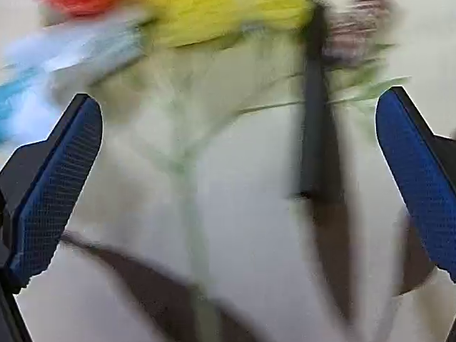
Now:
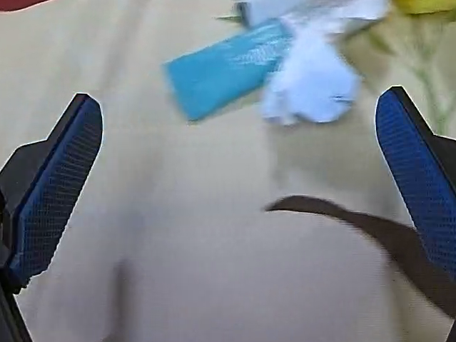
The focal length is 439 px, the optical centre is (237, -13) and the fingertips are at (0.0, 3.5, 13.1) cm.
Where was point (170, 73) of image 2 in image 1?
out of view
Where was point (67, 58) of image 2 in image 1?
out of view
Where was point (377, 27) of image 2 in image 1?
[140, 63]
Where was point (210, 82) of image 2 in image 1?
out of view
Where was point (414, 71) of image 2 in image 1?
[167, 106]
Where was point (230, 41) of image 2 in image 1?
out of view
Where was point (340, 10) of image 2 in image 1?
[83, 54]
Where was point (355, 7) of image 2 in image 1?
[99, 48]
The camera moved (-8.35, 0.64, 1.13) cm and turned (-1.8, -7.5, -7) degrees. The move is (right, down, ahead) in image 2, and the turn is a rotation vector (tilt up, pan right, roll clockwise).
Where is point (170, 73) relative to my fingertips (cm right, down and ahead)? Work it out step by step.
Same point in image 1: out of view, so can't triangulate
Depth by eye ≈ 16.1 cm
Right of the camera = (x − centre x) × depth ÷ focal length = (170 − 237) × 16.1 ÷ 439 = -2.5 cm
Down from the camera = (y − centre y) × depth ÷ focal length = (73 − (-13)) × 16.1 ÷ 439 = 3.2 cm
Offset = (right, down, depth) − fingertips = (-2.5, 3.2, 16.1) − (0.0, 3.5, 13.1) = (-2.5, -0.3, 3.0) cm
Between the fingers? no
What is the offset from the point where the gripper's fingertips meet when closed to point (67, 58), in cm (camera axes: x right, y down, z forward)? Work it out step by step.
Same point in image 1: out of view, so can't triangulate
Depth by eye ≈ 17.8 cm
Right of the camera ≈ -7.4 cm
Down from the camera ≈ 3.1 cm
Offset = (right, down, depth) − fingertips = (-7.4, 3.1, 17.8) − (0.0, 3.5, 13.1) = (-7.4, -0.4, 4.7) cm
Between the fingers? no
